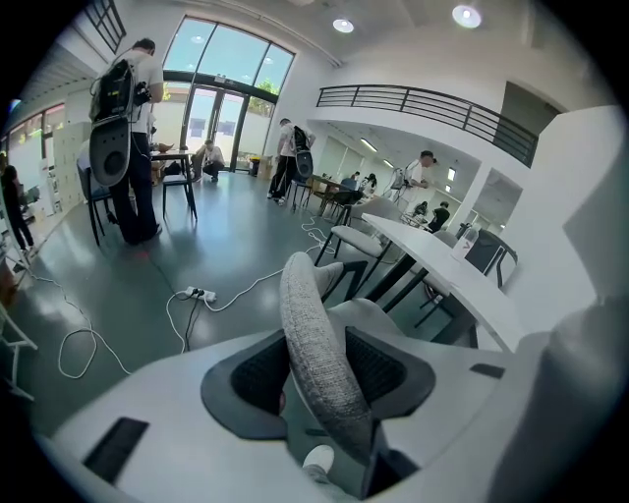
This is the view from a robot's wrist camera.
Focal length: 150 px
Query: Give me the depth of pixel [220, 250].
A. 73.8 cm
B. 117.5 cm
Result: B
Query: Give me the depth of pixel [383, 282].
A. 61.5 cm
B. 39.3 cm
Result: A
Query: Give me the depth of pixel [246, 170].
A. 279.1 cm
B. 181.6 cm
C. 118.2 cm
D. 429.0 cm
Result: D
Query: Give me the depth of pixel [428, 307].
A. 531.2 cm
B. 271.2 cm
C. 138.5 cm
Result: C
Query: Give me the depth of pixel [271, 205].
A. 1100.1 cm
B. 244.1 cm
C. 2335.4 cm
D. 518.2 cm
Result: B
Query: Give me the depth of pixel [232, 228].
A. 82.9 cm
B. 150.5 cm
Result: B
